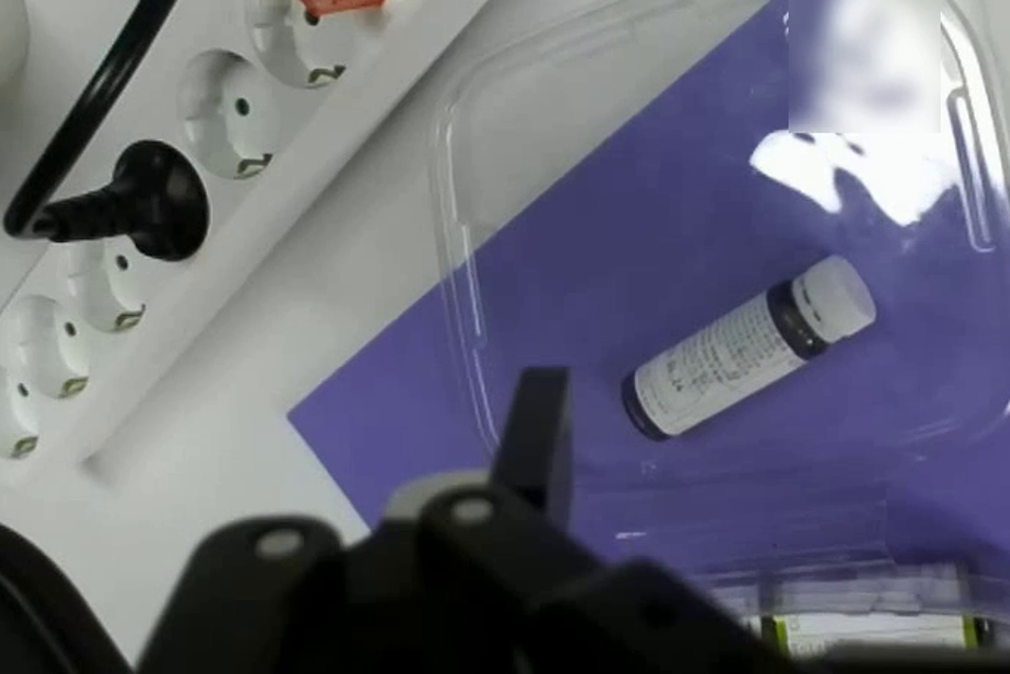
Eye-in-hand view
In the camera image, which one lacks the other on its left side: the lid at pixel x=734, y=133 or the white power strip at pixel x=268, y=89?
The white power strip

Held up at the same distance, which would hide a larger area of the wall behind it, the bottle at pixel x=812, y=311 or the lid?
The lid

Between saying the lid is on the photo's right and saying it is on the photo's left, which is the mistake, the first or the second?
The second

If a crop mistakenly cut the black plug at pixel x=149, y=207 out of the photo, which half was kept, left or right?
Right

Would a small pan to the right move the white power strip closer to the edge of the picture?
Yes

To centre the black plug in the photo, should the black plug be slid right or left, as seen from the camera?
Right

